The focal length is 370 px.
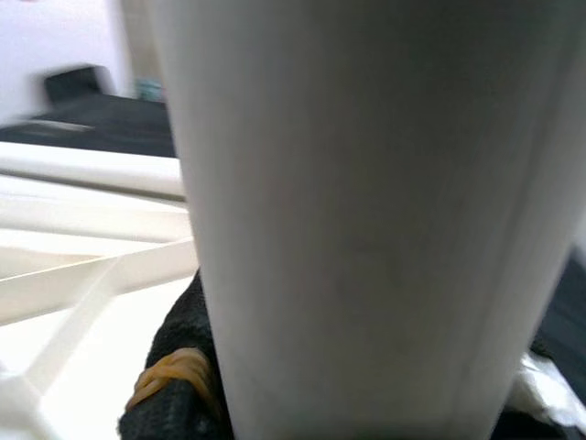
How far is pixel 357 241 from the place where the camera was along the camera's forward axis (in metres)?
0.048

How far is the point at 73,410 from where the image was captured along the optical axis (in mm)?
220

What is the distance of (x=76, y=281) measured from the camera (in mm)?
291

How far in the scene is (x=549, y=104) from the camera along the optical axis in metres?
0.042

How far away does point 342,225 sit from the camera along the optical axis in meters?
0.048

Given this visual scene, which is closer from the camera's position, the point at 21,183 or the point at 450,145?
the point at 450,145

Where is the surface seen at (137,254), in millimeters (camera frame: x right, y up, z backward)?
(-132, -32, -318)

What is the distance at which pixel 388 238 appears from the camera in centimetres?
4.7

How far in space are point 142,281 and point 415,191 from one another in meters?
0.314

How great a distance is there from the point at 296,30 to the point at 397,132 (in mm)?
16

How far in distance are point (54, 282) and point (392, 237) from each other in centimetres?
31.0

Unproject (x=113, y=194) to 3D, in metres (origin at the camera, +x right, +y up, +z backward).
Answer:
(-0.199, 0.025, -0.414)

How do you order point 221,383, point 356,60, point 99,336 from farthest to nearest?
point 99,336 → point 221,383 → point 356,60

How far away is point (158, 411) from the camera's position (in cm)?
5.9

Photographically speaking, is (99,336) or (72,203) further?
(72,203)

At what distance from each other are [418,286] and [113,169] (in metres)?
0.432

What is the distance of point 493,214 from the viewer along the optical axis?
4.7 centimetres

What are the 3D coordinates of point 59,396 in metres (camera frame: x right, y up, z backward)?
(-0.142, -0.110, -0.228)

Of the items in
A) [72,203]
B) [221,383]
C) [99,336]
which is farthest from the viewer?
[72,203]

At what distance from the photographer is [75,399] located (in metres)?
0.228

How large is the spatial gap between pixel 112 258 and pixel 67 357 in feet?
0.272
